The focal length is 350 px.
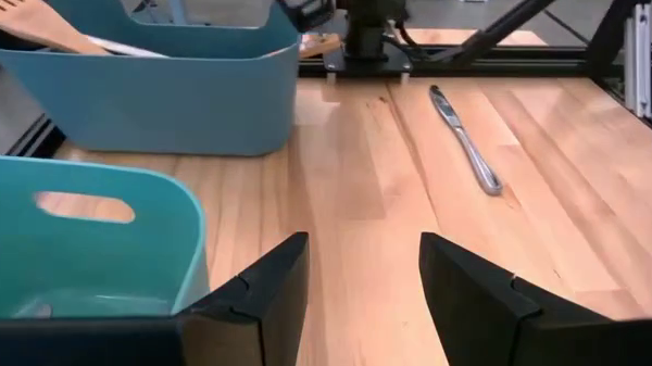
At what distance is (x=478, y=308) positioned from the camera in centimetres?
6.9

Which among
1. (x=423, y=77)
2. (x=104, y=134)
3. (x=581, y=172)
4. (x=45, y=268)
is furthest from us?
(x=423, y=77)

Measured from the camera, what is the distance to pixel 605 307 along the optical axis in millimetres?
262

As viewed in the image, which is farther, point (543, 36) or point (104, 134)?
point (543, 36)

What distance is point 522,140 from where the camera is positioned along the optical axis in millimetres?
414

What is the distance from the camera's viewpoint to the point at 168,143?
358 mm

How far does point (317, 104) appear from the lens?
0.454 meters

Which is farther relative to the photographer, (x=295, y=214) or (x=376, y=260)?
(x=295, y=214)

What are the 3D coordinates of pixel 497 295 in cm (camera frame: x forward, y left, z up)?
(6.4, -3.2, -2.1)

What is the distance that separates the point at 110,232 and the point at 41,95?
0.613 feet

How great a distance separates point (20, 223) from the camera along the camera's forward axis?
0.215m

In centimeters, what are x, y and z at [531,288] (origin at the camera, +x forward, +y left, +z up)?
(6.7, -4.0, -2.1)

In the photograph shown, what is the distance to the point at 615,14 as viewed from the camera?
18.82 inches

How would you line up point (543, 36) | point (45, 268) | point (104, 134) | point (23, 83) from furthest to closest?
point (543, 36), point (104, 134), point (23, 83), point (45, 268)

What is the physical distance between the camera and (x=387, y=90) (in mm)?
488

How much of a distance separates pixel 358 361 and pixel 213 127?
24.2 cm

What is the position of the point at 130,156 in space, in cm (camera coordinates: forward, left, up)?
(37.1, 20.4, 2.7)

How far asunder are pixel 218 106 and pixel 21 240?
0.565 feet

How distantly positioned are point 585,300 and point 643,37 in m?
0.416

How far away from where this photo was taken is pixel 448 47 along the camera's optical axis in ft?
1.824

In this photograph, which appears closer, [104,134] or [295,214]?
[295,214]

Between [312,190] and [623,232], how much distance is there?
0.963ft

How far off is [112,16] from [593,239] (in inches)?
22.72
